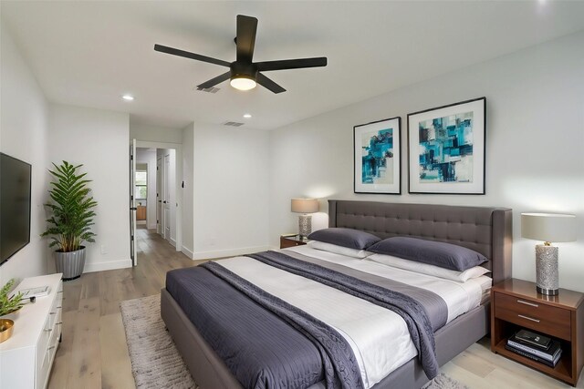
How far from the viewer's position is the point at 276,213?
19.7ft

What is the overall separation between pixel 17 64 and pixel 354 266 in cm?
364

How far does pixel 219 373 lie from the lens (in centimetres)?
155

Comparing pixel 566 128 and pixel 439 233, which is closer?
pixel 566 128

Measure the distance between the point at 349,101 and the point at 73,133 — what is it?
423 cm

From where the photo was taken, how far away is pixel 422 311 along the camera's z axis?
1950 mm

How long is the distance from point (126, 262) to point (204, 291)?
3.37m

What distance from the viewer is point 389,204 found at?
11.8 feet

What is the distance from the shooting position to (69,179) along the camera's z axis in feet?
13.5

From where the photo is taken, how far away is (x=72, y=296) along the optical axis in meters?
3.60

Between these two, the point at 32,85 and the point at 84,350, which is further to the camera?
the point at 32,85

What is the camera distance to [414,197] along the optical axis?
3.48 m

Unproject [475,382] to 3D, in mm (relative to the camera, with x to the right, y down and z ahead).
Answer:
(1313, 1342, 2062)

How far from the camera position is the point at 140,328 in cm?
280

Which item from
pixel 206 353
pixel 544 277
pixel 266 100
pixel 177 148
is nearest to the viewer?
pixel 206 353

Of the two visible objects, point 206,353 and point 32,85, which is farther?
point 32,85

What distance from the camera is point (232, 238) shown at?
5797 mm

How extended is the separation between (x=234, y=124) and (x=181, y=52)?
351 cm

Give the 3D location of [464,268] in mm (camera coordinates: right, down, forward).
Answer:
(1478, 635, 2482)

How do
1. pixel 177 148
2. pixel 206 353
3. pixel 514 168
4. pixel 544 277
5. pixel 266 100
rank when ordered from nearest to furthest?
pixel 206 353 → pixel 544 277 → pixel 514 168 → pixel 266 100 → pixel 177 148

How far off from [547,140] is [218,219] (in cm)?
491

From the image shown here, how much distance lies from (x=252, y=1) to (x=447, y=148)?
240 centimetres

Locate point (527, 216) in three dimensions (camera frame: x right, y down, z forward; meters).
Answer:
(1.89, 0.18, 2.32)
